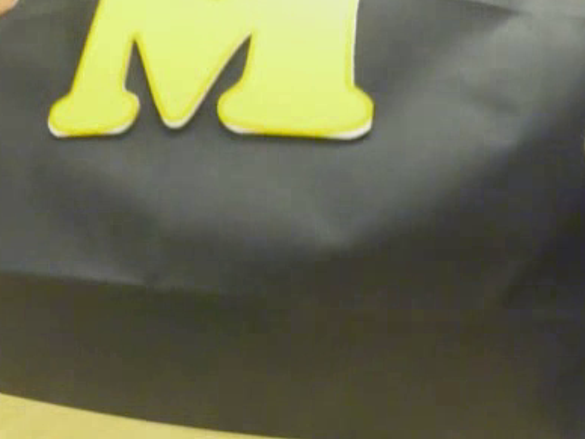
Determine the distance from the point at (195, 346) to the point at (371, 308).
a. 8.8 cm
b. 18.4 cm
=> b
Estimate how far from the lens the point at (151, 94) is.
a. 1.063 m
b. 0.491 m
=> b
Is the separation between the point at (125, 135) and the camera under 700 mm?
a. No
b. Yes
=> b
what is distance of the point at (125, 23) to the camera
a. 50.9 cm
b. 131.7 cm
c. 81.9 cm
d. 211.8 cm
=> a
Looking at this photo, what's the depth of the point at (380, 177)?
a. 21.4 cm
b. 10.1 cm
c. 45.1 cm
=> c
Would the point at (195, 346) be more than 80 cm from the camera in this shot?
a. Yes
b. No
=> b
